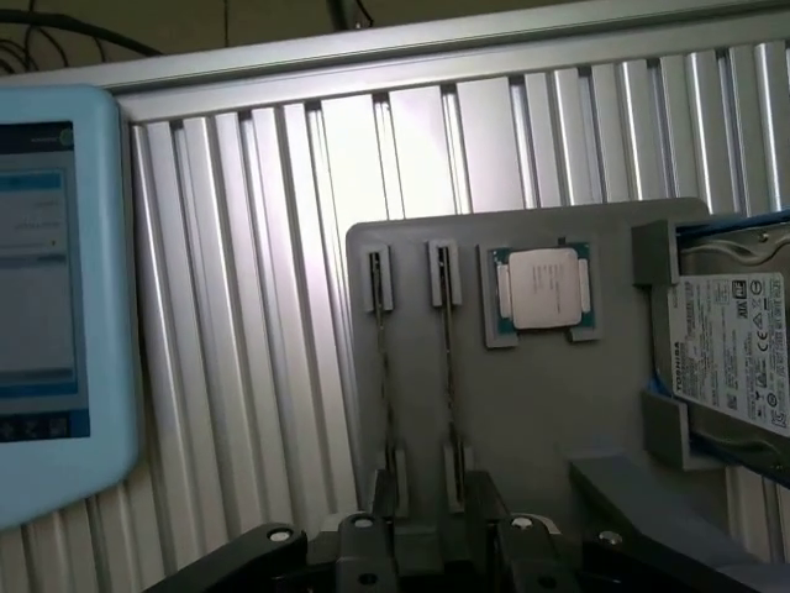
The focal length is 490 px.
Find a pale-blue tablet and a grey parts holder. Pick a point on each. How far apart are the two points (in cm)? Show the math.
Pale-blue tablet: pixel (69, 370), depth ≈ 25.3 cm
Grey parts holder: pixel (549, 398), depth ≈ 27.6 cm
Difference in the image plane ≈ 26.0 cm
Depth difference = 27.6 - 25.3 = 2.3 cm
Distance = sqrt(difference in the image plane^2 + depth difference^2) = sqrt(26.0^2 + 2.3^2) = 26.1 cm
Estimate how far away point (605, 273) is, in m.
0.274
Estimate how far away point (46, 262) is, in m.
0.255
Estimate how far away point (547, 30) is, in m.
0.280
